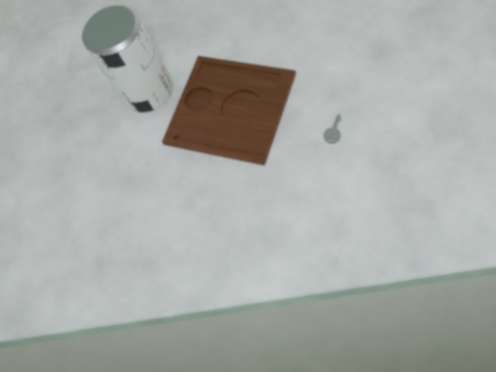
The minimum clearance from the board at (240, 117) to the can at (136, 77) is 1.5 centimetres.
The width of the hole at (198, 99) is 3.5 centimetres.
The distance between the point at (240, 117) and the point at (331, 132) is 10.8 centimetres.
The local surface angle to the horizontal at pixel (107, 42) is 0°.
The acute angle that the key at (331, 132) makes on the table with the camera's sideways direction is 77°.
